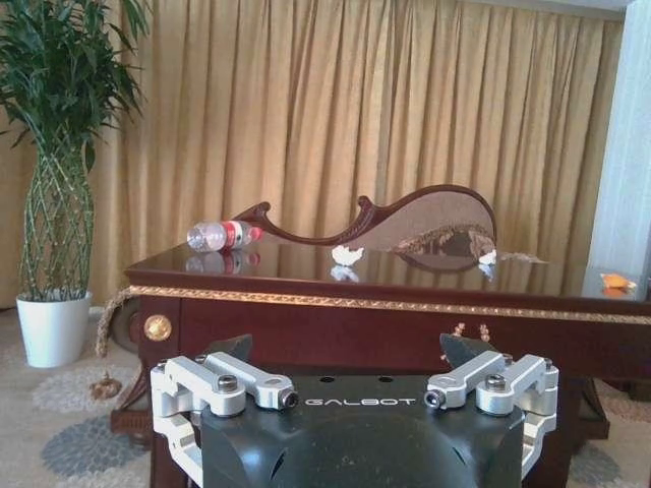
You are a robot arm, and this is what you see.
Comparing the point at <426, 243> with the point at <463, 172>, the object at greater depth is the point at <463, 172>.
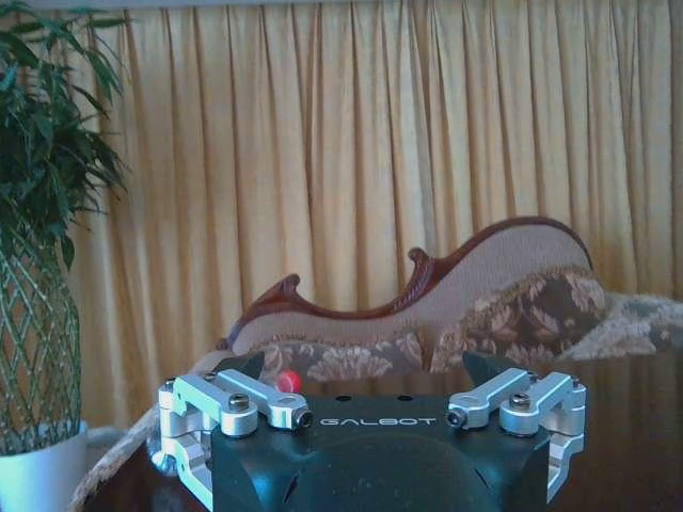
Comparing the point at <336, 332> with the point at <462, 196>, the object at greater depth is the point at <462, 196>.
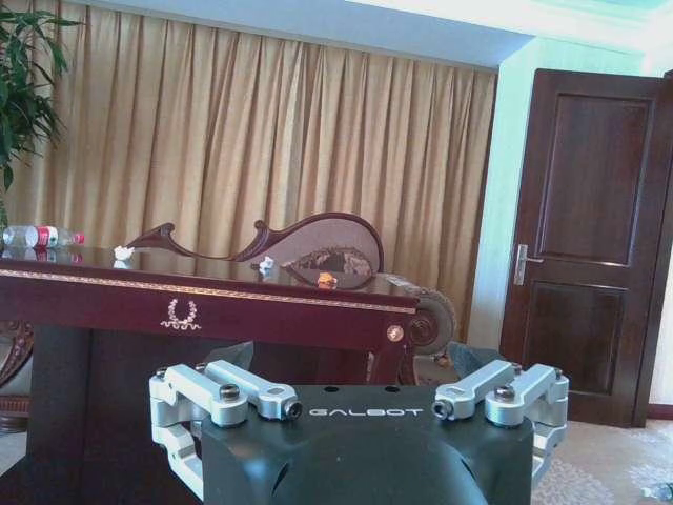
Comparing the point at <49, 431> with the point at <541, 142>, the object at greater depth is the point at <541, 142>.
